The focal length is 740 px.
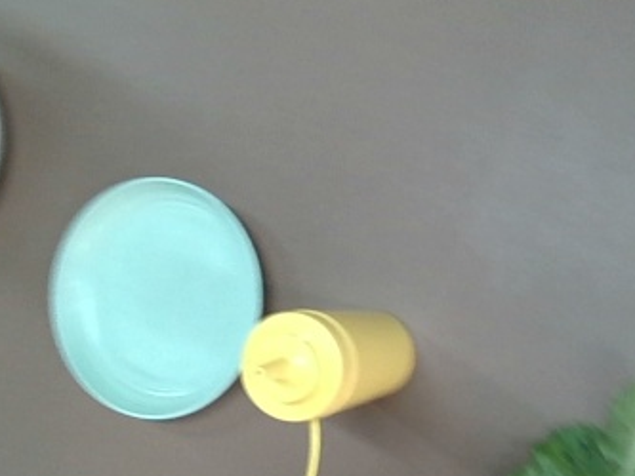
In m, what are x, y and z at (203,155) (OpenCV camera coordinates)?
(-0.095, -0.068, 0.628)

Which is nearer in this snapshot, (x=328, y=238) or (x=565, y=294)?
(x=565, y=294)

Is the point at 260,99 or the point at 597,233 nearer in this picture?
the point at 597,233

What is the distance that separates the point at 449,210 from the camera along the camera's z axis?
1.797ft

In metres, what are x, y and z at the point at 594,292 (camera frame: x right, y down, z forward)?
(0.190, 0.038, 0.506)

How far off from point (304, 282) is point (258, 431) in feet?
0.413

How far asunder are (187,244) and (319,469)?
21.3 centimetres

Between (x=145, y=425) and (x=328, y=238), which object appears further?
(x=145, y=425)

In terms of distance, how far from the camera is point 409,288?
0.552 metres

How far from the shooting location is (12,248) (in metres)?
0.693

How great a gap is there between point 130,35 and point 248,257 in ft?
0.773

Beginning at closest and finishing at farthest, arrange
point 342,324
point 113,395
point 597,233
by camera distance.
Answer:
1. point 342,324
2. point 597,233
3. point 113,395

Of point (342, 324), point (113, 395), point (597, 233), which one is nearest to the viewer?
point (342, 324)

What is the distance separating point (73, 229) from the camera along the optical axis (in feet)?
2.081

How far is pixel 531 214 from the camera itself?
527 millimetres

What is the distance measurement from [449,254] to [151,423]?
0.290m

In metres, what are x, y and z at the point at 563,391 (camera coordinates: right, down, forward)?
(0.171, 0.107, 0.505)

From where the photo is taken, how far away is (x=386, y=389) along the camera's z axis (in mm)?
505

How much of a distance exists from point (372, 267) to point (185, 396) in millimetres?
186

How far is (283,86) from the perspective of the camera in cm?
60.8

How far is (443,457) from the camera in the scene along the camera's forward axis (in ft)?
1.735

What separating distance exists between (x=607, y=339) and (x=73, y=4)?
538mm

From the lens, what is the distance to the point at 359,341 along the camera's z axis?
0.431 meters
